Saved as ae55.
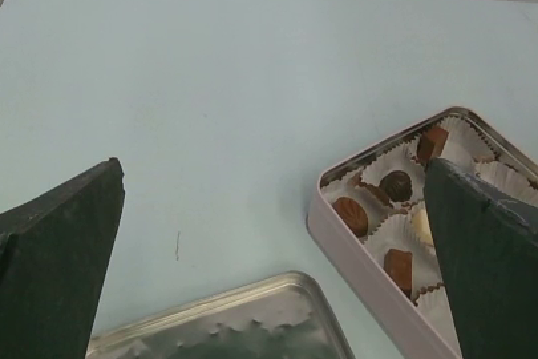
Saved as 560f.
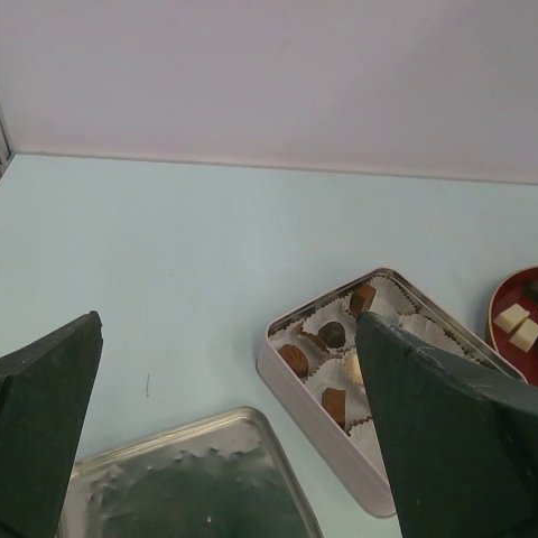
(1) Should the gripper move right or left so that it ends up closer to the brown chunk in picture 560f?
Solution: right
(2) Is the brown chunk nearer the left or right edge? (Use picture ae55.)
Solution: right
